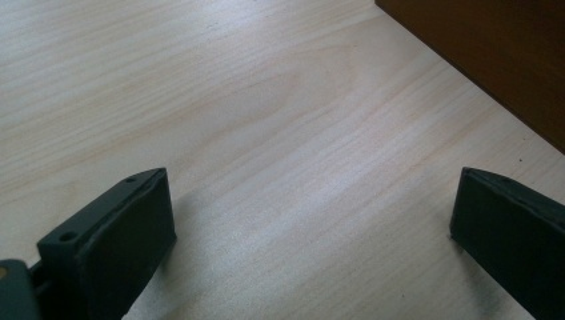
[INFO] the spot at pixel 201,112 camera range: 14 centimeters
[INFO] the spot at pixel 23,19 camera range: 15 centimeters
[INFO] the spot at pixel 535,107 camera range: 13 centimeters
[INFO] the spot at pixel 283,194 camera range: 12 centimeters
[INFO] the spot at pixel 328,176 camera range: 13 centimeters
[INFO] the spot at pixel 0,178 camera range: 12 centimeters
